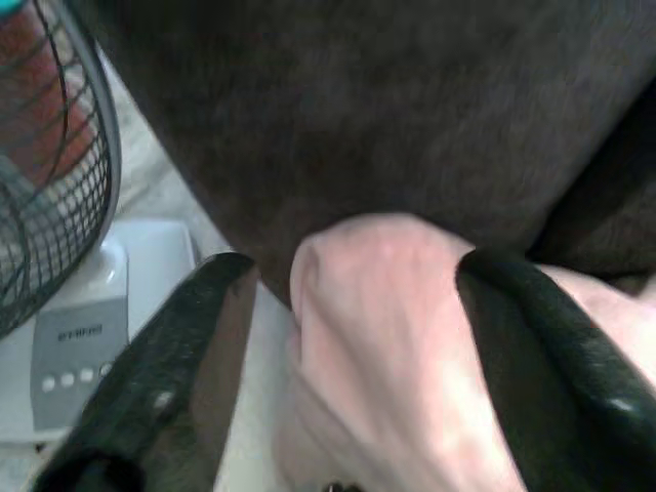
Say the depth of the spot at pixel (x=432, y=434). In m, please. 0.186m.
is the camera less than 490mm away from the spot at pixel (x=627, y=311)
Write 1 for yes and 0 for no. 1
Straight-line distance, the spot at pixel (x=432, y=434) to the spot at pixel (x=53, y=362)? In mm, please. 414mm.
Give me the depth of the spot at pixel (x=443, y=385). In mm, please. 183mm.
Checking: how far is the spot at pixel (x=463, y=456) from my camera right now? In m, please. 0.183m.
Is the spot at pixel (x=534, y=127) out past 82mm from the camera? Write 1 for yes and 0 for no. 1
